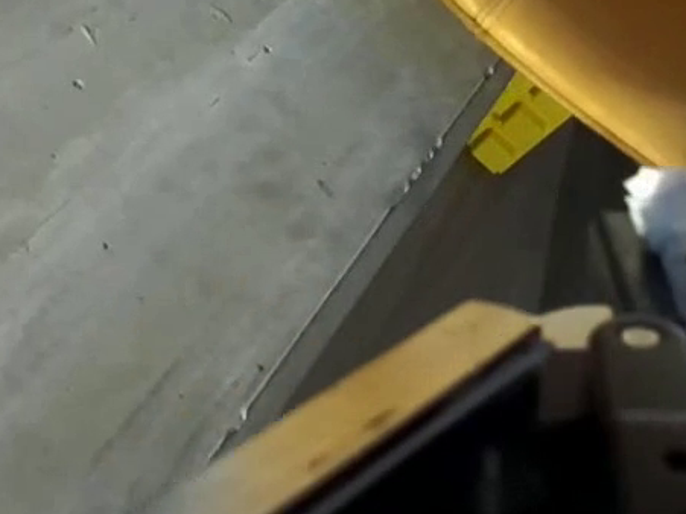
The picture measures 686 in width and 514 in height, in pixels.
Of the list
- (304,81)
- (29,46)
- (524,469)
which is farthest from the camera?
(304,81)

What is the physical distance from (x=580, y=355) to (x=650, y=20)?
0.678 m

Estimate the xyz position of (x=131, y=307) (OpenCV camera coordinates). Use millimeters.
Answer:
(-111, 26, 616)

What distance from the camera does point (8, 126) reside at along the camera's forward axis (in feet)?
2.069

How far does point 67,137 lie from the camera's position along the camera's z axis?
2.117ft

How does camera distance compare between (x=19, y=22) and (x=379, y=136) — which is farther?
(x=379, y=136)

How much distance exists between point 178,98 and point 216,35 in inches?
2.42

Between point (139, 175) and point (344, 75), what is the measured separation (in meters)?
0.181

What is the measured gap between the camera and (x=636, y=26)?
0.747 meters

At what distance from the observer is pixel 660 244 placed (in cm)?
15.1

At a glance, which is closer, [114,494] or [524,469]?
[524,469]

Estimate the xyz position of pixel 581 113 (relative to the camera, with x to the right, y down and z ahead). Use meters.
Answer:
(0.158, -0.095, 0.723)

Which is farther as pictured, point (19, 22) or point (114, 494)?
point (19, 22)

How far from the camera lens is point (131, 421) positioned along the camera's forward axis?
1.925 ft

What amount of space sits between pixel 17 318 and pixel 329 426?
501 mm

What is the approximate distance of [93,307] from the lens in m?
0.606

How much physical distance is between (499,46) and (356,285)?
0.184 meters

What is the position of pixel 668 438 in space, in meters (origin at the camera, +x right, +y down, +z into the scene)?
(0.029, 0.016, 0.098)

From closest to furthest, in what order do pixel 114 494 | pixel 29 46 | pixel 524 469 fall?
pixel 524 469 → pixel 114 494 → pixel 29 46

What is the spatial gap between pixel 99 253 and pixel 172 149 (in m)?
0.087

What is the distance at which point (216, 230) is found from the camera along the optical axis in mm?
664

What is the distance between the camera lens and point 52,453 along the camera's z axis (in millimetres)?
561

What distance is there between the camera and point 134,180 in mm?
653
